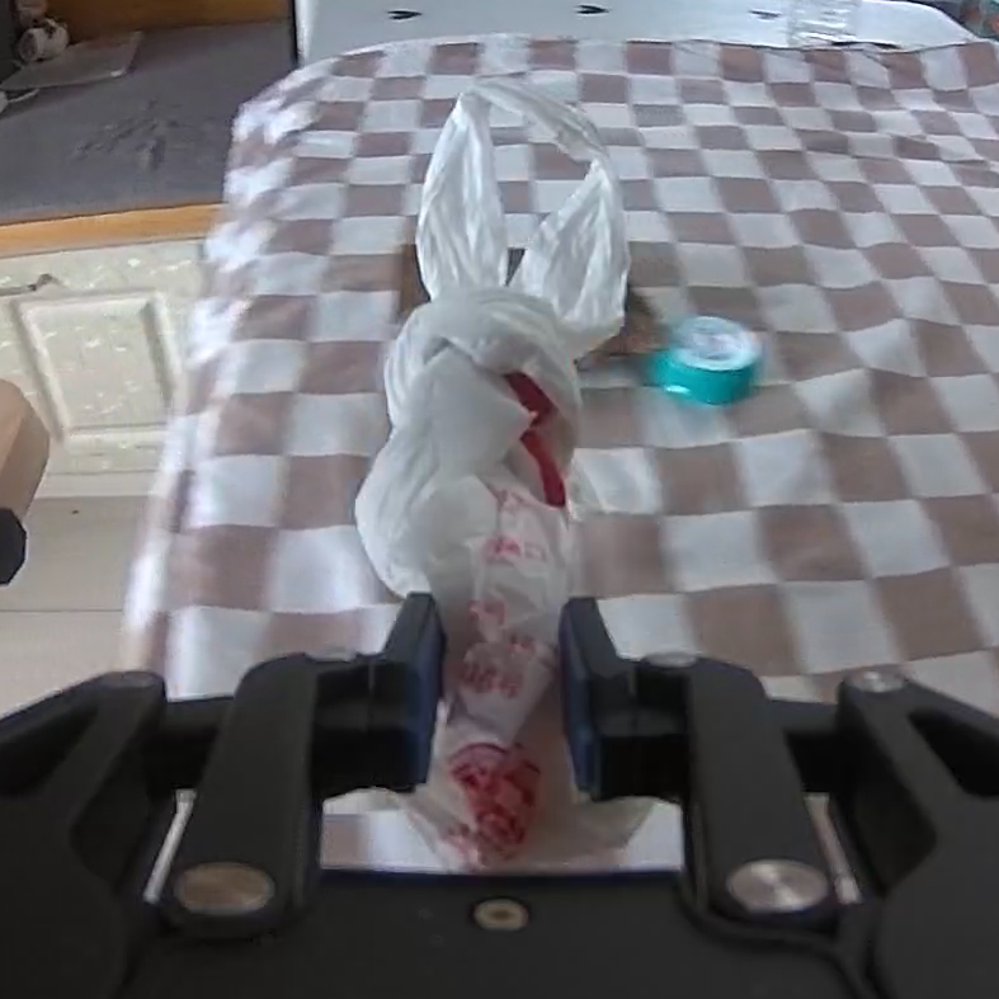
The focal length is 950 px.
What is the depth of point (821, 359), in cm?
43.7
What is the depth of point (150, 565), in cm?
34.3
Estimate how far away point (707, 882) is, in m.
0.057
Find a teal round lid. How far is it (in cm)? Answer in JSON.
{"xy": [705, 358], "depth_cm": 41.3}
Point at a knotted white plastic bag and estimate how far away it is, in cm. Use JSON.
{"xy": [502, 419], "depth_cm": 14.5}
